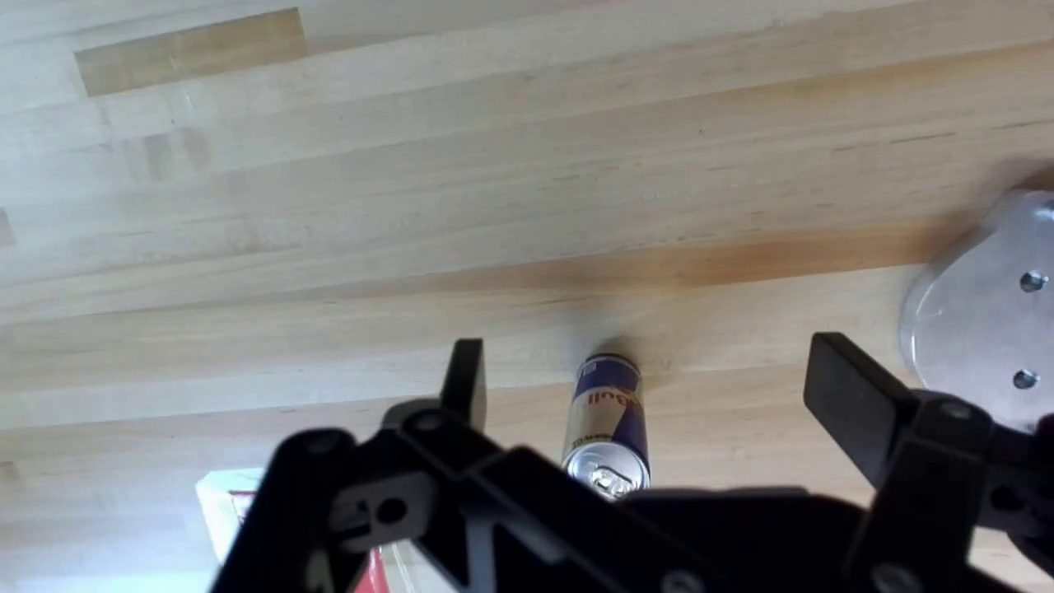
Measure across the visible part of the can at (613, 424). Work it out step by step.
Physical size ≈ 5.3 cm
Opposite edges: (566, 429), (645, 422)
Apparent size = √((645 - 566)² + (429 - 422)²) = 79 px
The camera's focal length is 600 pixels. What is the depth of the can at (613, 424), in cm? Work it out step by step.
Distance from the camera = focal length · physical size / apparent size = 600 · 5.3 / 79 = 40.3 cm
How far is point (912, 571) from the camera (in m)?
0.072
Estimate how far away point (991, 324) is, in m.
0.408
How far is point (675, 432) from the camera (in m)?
0.482
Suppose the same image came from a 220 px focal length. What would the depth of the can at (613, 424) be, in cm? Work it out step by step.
Distance from the camera = focal length · physical size / apparent size = 220 · 5.3 / 79 = 14.8 cm
